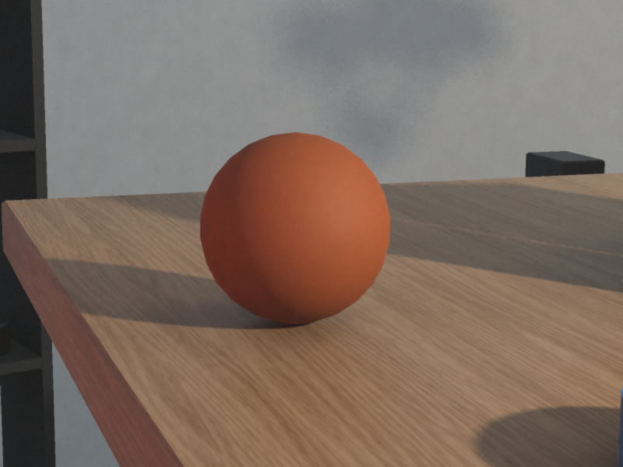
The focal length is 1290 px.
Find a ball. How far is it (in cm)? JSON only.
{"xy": [294, 228], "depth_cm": 42.0}
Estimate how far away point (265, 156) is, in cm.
43.2
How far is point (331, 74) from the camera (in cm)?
399.0
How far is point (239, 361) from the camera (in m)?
0.410
